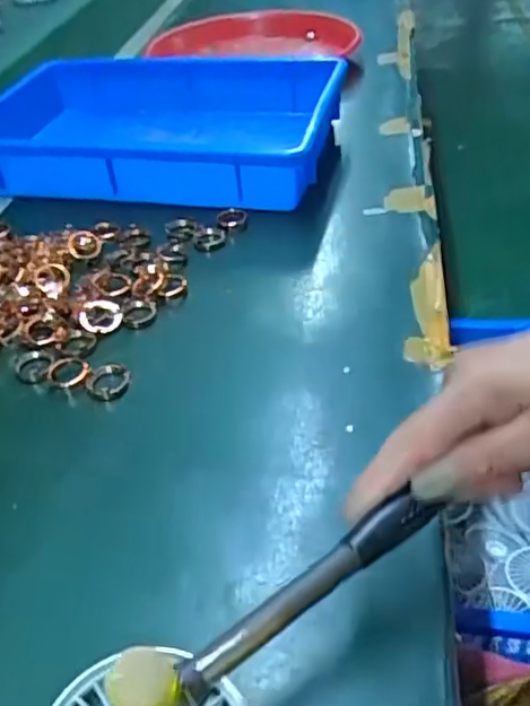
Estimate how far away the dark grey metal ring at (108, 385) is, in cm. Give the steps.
Edges: (85, 383), (130, 382)
True span ~ 3.0 cm
Apparent span = sqrt((130 - 85)**2 + (383 - 382)**2) = 45 px
Focal length ~ 670 px
Depth = focal length * true span / apparent span = 670 * 3.0 / 45 = 44.7 cm
